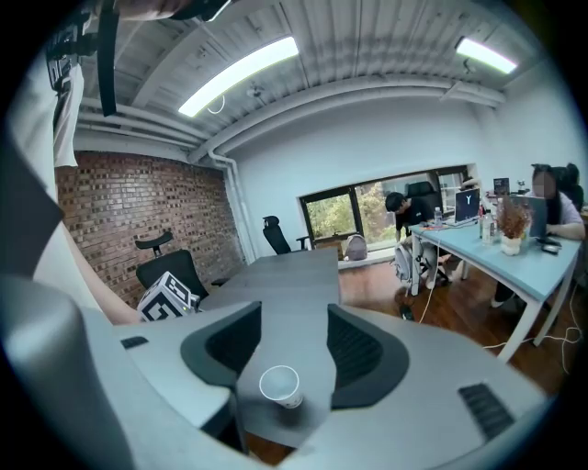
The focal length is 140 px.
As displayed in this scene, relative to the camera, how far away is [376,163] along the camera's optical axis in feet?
6.000

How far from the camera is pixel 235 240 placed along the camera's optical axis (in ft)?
8.236

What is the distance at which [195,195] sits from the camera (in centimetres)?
182.8

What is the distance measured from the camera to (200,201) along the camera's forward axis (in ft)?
6.282

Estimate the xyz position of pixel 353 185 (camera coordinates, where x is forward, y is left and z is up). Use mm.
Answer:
(2095, -968, 803)

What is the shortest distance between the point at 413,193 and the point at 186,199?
3.042 meters

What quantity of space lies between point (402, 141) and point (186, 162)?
3448 mm

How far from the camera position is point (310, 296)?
1.917ft

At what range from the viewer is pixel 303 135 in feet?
6.390

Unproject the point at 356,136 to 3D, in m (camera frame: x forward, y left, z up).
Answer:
(1.780, -0.978, 1.537)

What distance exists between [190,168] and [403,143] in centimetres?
342.6

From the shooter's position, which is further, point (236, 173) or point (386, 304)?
point (236, 173)

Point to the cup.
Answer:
(280,386)

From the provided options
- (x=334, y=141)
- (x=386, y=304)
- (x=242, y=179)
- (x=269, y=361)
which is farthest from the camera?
(x=242, y=179)

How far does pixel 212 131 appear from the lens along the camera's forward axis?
1.853 m

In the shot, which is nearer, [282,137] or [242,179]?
[282,137]

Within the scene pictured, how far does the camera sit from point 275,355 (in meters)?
0.326

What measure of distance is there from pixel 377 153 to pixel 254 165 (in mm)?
2031
